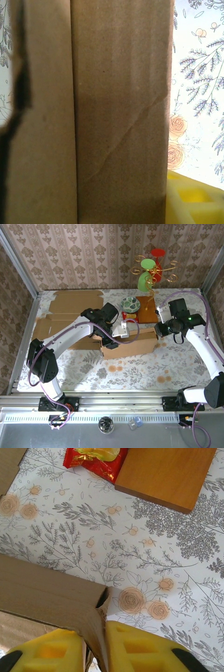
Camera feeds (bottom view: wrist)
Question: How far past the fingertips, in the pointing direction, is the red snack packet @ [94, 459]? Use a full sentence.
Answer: The approach depth from the fingertips to the red snack packet @ [94, 459] is about 25.3 cm.

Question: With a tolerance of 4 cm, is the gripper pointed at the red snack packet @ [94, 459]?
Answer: no

